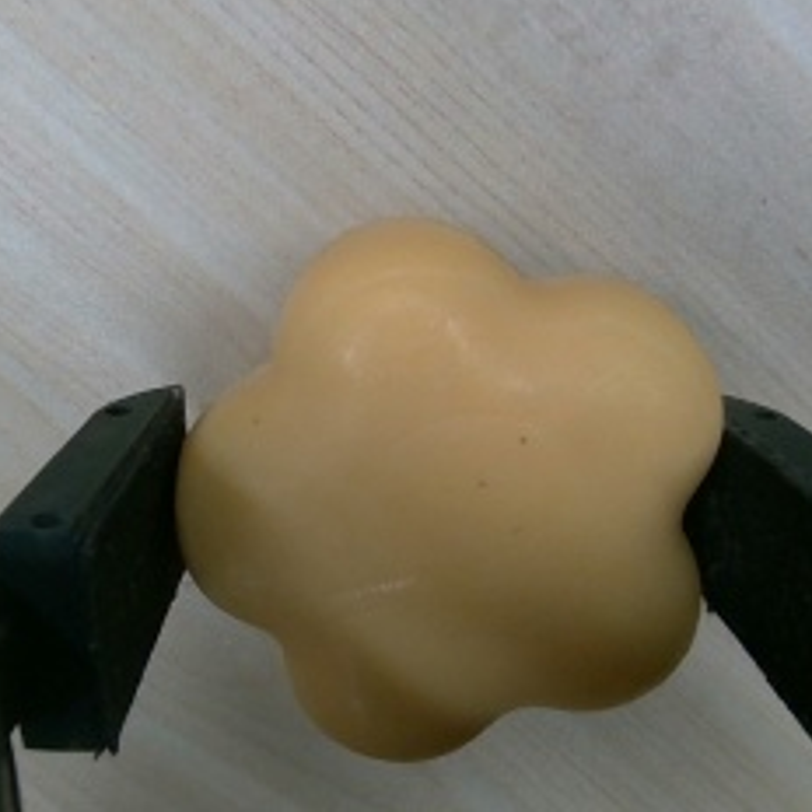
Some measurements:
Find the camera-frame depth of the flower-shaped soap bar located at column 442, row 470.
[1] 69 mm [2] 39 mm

[1]

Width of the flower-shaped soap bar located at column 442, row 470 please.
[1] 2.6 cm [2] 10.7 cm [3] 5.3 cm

[3]

